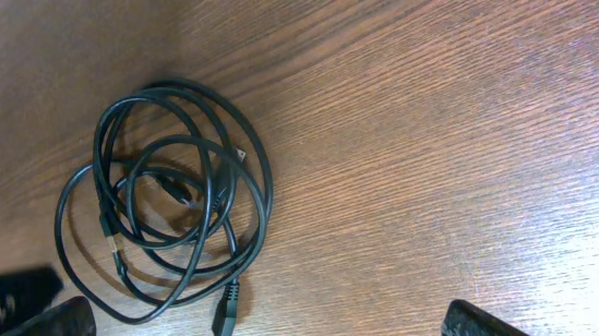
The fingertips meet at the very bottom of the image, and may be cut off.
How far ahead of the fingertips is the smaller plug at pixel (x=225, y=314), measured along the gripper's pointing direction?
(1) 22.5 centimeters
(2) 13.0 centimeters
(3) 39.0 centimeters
(2)
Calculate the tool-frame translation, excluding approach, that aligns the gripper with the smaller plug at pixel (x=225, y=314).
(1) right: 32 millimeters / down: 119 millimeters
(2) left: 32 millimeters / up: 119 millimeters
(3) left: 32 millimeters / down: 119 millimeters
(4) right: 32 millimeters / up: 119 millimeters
(3)
